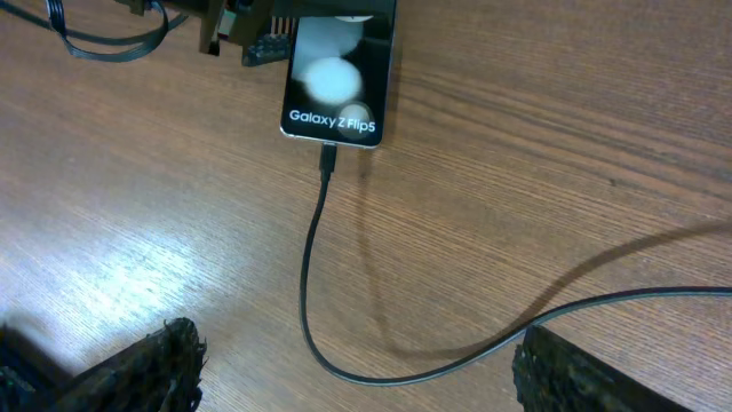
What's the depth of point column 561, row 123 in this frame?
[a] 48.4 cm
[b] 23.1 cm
[b]
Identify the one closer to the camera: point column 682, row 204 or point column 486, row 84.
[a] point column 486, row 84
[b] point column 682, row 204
[b]
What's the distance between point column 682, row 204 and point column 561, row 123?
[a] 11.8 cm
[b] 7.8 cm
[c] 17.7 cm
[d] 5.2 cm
[b]
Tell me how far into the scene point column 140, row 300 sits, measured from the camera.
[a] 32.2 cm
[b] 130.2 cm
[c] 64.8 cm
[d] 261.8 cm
[a]
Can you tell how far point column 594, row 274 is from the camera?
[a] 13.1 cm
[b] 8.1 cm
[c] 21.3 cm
[c]
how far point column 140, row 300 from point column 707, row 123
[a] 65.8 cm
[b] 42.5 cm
[b]
